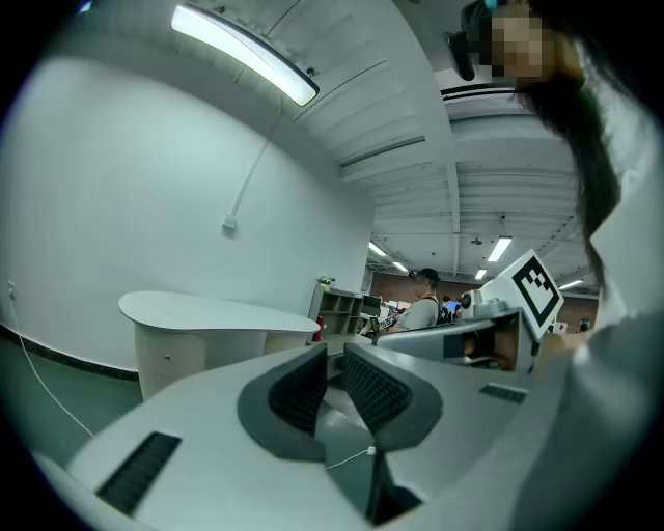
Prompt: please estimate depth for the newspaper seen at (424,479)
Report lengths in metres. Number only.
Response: Not visible.

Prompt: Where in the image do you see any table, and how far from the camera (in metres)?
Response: (213,310), 0.71 meters

